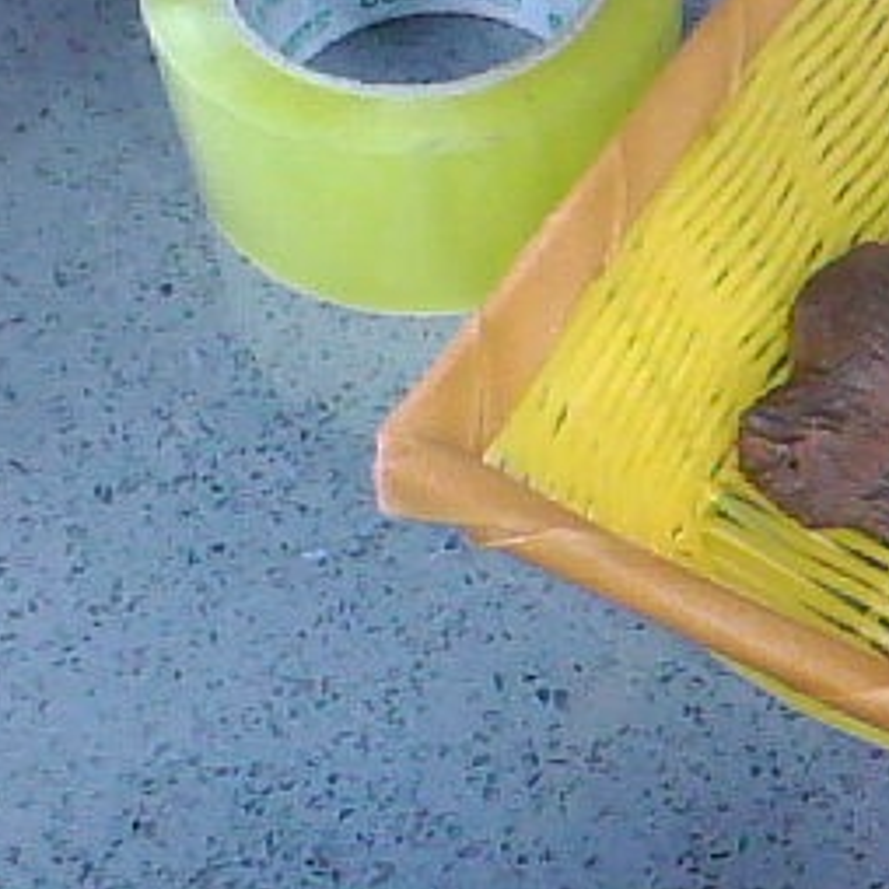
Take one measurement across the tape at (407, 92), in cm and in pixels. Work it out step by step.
Actual size ≈ 10.4 cm
Opposite edges: (183, 142), (679, 6)
Size in pixels = √((679 − 183)² + (142 − 6)²) = 514 px
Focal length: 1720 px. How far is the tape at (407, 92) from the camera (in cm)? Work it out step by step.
Depth = focal length × actual size / size in pixels = 1720 × 10.4 / 514 = 34.8 cm
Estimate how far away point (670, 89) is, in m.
0.291
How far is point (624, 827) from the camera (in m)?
0.303
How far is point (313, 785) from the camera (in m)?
0.307
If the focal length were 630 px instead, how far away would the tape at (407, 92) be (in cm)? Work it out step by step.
Depth = focal length × actual size / size in pixels = 630 × 10.4 / 514 = 12.7 cm
